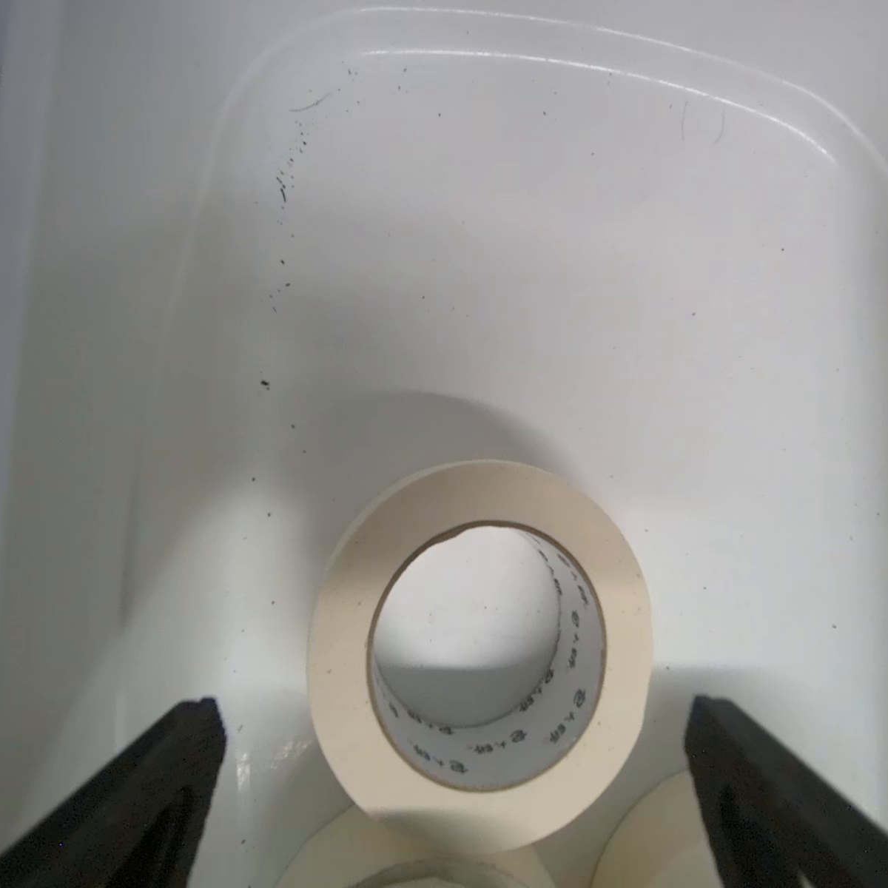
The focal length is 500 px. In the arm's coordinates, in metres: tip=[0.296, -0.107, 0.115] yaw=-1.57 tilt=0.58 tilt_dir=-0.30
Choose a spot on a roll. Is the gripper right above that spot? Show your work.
Roll: at (479, 493)
Going straight down, the gripper lands at: (398, 604)
Gap right in the picture: about 0.024 m
Gap up in the picture: about 0.040 m
Picture right, in the arm's axes = (cos(yaw), sin(yaw)) = (cos(-1.57), sin(-1.57)) = (0.001, -1.000)
Picture up, in the arm's axes = (-sin(yaw), cos(yaw)) = (1.000, 0.001)
Move = gap right * picture right + gap up * picture up = 0.024 * (0.001, -1.000) + 0.040 * (1.000, 0.001) = (0.040, -0.024) m
Goal = tip + move = (0.296, -0.107) + (0.040, -0.024) = (0.336, -0.131) m
Length of the move = sqrt(0.040^2 + (-0.024)^2) = 0.047 m
Lined up (within 0.02 m)? 0.047 >= 0.02, so no
